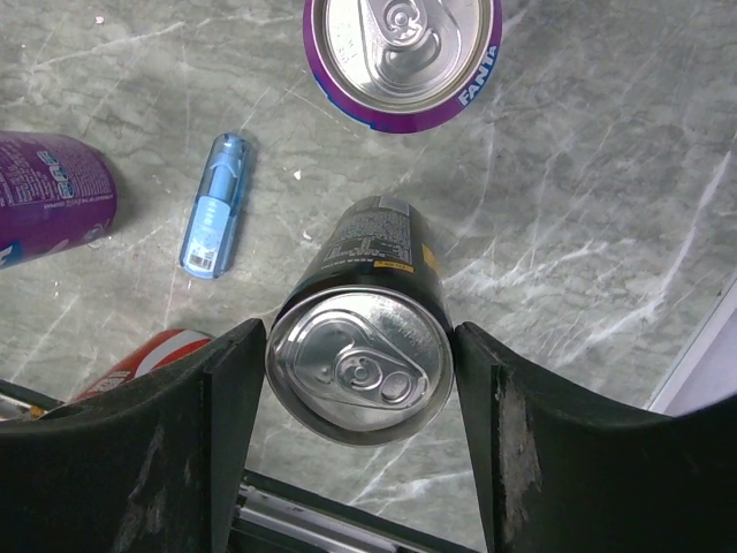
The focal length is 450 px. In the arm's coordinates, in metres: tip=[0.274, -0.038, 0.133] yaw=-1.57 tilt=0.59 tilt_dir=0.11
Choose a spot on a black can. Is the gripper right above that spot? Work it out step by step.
Black can: at (359, 371)
Spot straight below the gripper: (367, 324)
Error right in the image: about -0.001 m
Error up in the image: about -0.006 m
Image right, in the arm's axes = (cos(yaw), sin(yaw)) = (cos(-1.57), sin(-1.57)) = (0.001, -1.000)
Image up, in the arm's axes = (-sin(yaw), cos(yaw)) = (1.000, 0.001)
Move = error right * image right + error up * image up = -0.001 * (0.001, -1.000) + (-0.006) * (1.000, 0.001) = (-0.006, 0.001) m
Goal = tip + move = (0.274, -0.038) + (-0.006, 0.001) = (0.268, -0.037) m
Distance to move = sqrt((-0.006)^2 + 0.001^2) = 0.006 m
Lined up (within 0.02 m)? 0.006 < 0.02, so yes
